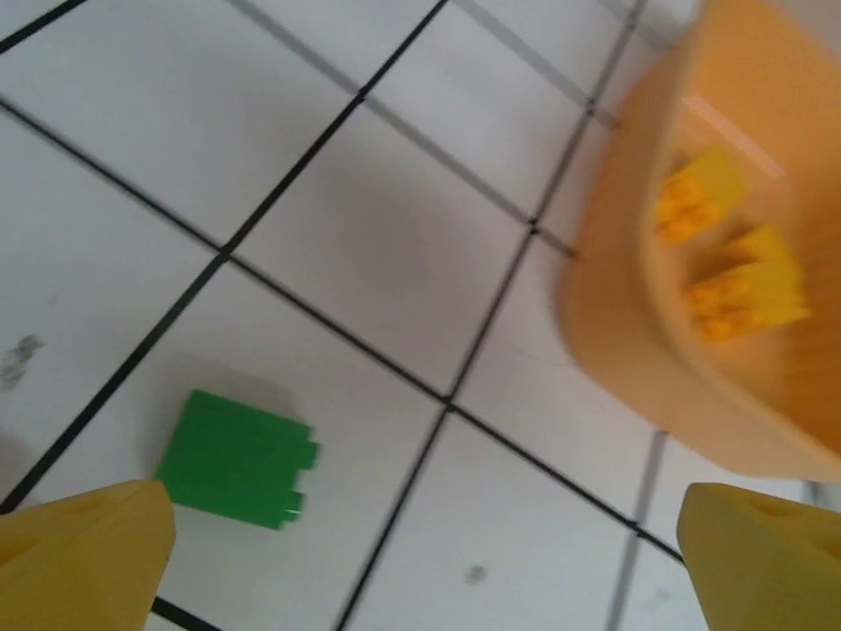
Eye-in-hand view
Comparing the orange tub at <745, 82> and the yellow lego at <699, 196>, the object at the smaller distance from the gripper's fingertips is the yellow lego.
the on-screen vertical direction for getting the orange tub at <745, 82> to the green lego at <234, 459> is down
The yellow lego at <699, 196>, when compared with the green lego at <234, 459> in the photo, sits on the right.
